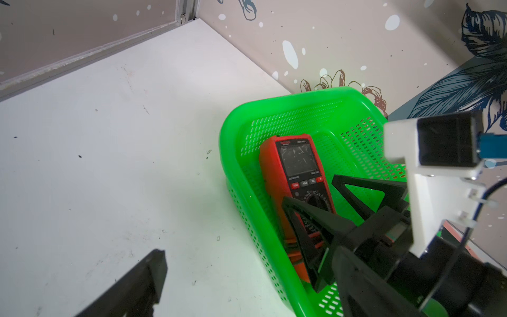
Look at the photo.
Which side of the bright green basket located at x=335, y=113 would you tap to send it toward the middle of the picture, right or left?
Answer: right
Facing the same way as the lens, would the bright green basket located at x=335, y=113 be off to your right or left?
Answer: right
